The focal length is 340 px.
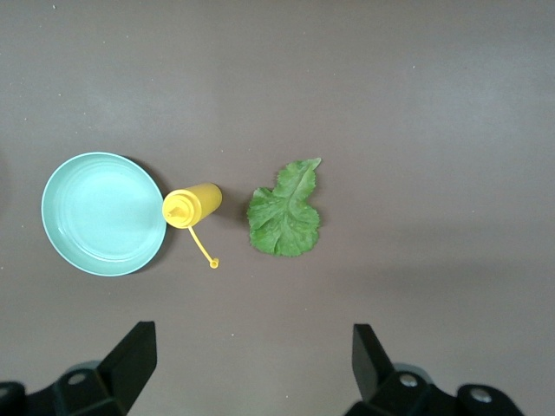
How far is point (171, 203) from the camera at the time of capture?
38.9cm

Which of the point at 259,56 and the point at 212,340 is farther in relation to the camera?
the point at 212,340

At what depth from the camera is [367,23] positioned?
19.32 inches

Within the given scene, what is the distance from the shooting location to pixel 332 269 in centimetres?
55.5

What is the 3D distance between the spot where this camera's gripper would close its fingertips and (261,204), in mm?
373

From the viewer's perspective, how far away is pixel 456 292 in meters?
0.555

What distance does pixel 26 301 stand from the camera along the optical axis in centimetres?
57.9

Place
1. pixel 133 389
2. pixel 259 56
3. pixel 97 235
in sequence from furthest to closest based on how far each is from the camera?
pixel 97 235 → pixel 259 56 → pixel 133 389

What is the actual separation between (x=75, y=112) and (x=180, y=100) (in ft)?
0.559

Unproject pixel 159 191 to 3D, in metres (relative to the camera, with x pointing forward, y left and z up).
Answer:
(0.513, 0.184, 0.028)

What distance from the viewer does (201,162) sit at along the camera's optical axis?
53.1 cm

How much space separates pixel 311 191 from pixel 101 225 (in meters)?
0.345

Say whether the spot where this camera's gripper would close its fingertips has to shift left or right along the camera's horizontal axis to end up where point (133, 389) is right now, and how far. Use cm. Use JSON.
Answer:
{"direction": "left", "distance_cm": 4.5}

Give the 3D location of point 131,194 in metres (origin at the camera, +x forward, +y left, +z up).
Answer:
(0.535, 0.237, 0.024)

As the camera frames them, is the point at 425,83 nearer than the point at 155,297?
Yes

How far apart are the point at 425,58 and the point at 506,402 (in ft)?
1.686

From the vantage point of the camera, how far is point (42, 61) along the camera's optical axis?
0.512 meters

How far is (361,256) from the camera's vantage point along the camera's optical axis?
55.0 centimetres

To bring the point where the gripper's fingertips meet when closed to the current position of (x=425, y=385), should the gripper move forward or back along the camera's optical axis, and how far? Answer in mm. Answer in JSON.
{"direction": "back", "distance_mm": 61}

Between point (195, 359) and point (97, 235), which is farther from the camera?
point (195, 359)

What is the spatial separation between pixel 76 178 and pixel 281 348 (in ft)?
1.444

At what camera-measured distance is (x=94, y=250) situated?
1.807ft

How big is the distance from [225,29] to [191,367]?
56.2 centimetres

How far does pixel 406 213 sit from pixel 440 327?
0.685 ft

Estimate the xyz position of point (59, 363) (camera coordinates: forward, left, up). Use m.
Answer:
(0.598, 0.396, -0.278)

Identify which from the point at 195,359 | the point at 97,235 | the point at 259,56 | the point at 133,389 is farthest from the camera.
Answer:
the point at 195,359

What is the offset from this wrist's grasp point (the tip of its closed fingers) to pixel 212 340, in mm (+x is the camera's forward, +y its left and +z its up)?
(419, 107, -168)
